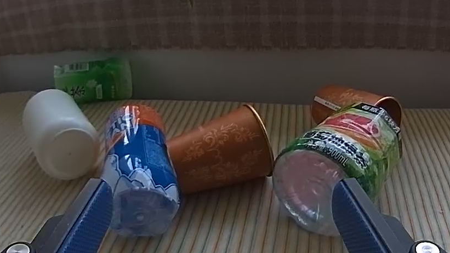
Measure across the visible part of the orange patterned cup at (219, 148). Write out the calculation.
Physical size ≈ 6.0 cm
Edge pixels: (211, 120), (231, 185)
Size in the image = √((231 - 211)² + (185 - 120)²) = 68 px
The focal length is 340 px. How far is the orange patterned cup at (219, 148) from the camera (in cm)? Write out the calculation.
Depth = focal length · physical size / size in the image = 340 · 6.0 / 68 = 30.0 cm
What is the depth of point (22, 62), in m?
0.534
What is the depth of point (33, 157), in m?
0.355
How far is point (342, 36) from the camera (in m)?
0.427
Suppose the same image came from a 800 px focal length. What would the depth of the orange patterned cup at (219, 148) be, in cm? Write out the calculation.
Depth = focal length · physical size / size in the image = 800 · 6.0 / 68 = 70.6 cm
